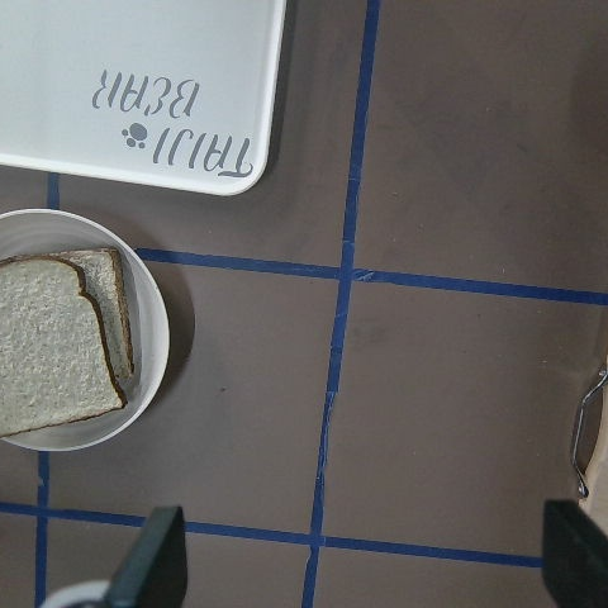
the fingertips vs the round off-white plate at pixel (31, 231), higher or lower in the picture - lower
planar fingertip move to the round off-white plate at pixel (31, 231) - left by 24.2 centimeters, up by 8.1 centimeters
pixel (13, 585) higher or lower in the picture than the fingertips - lower
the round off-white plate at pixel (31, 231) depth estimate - 47.1 centimeters
